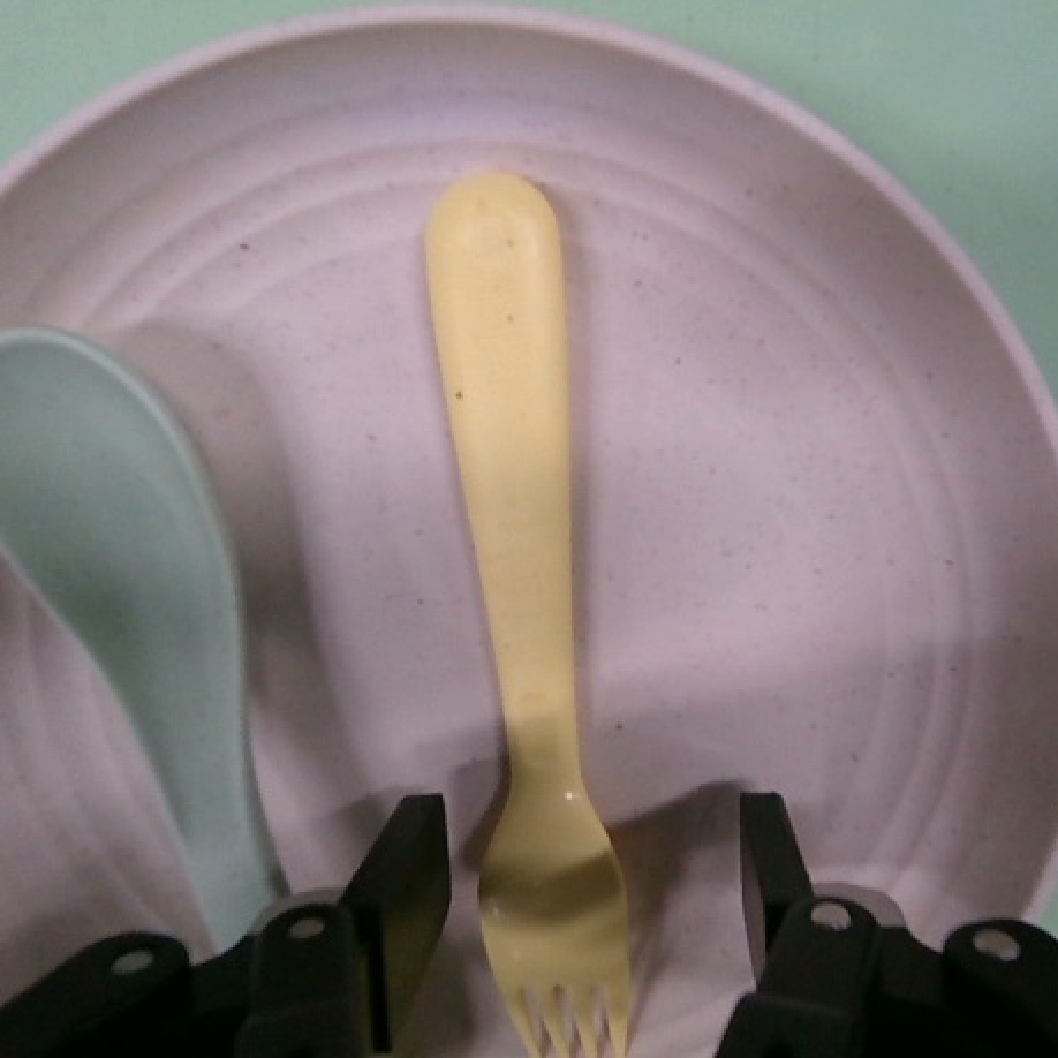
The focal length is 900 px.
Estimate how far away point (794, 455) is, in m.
0.154
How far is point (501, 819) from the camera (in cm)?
15.6
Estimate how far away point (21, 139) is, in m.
0.150
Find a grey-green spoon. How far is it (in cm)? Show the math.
Pixel: (118, 575)
Opposite edges: (3, 334), (262, 802)
Span in the image = sqrt((262 - 3)**2 + (802 - 334)**2) = 535 px
Physical span ~ 8.1 cm
Distance = focal length * physical span / span in the image = 900 * 8.1 / 535 = 13.6 cm
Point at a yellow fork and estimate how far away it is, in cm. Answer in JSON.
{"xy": [526, 623], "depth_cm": 14.9}
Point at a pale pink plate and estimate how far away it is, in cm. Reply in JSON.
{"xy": [830, 482], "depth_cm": 15.5}
